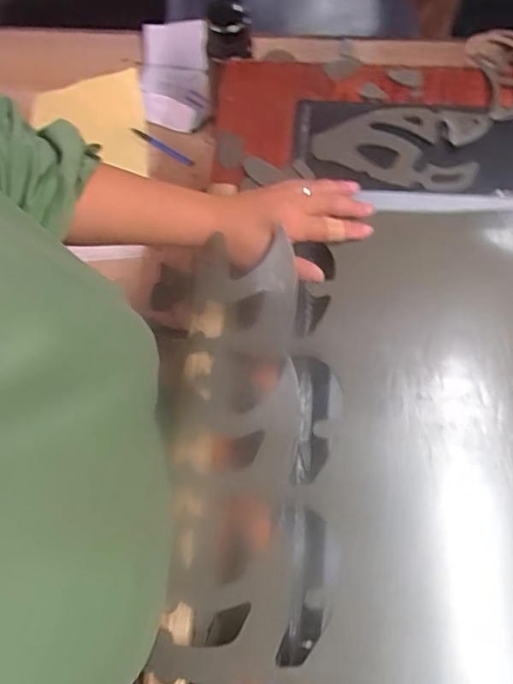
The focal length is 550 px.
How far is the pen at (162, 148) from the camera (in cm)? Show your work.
Edges: (131, 128), (192, 165)
Actual span across the line of sight ≈ 12.4 cm
Span in the image = √((192 - 131)² + (165 - 128)²) = 71 px
Depth = focal length · actual span / span in the image = 550 · 12.4 / 71 = 96.1 cm
